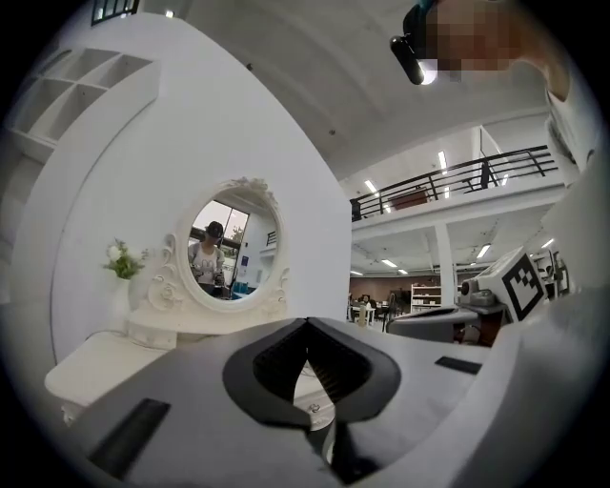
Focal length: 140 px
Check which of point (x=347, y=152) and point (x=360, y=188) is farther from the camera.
Point (x=360, y=188) is deeper.
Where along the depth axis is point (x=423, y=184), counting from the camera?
2.63 m.
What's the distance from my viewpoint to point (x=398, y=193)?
The camera is 3.34 m from point (x=398, y=193).
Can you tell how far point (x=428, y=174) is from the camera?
About 2.54 m from the camera.
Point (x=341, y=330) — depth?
I'd say 0.08 m.
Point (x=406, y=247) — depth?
Roughly 3.67 m from the viewpoint.
